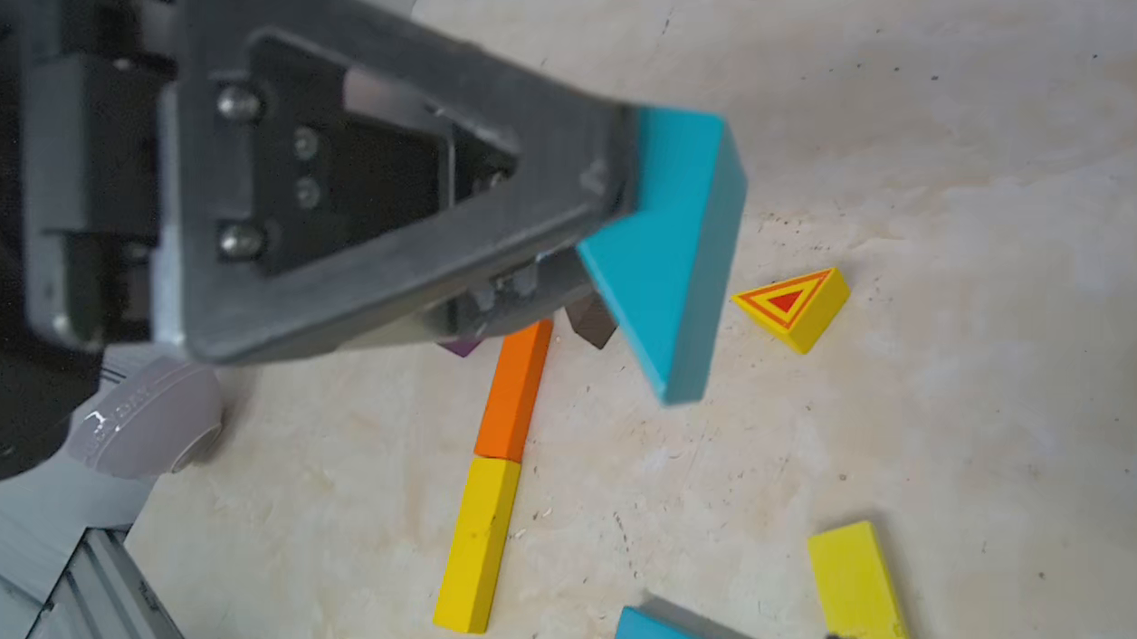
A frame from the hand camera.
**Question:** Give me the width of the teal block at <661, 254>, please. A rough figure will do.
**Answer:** 22 millimetres

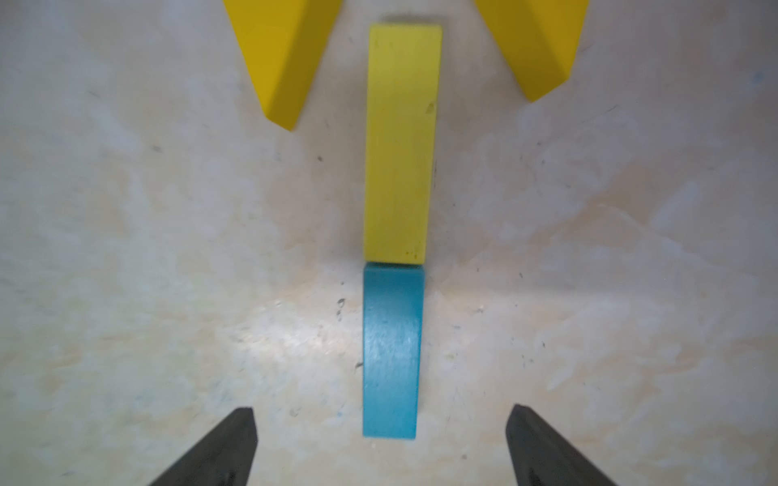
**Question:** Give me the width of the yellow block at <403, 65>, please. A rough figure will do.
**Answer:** 27 millimetres

